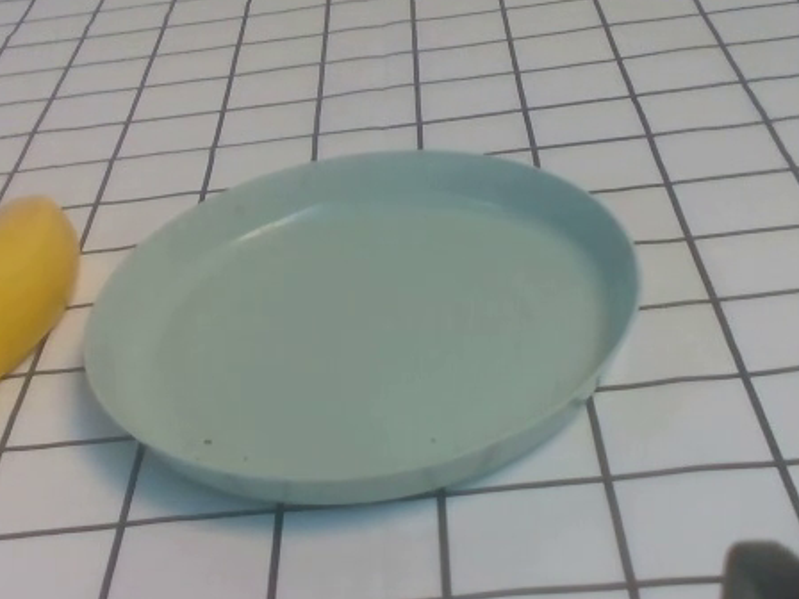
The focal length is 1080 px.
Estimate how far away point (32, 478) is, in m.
0.365
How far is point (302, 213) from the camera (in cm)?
45.3
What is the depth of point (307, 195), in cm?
45.3
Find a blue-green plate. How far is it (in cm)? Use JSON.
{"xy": [364, 321], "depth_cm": 39.9}
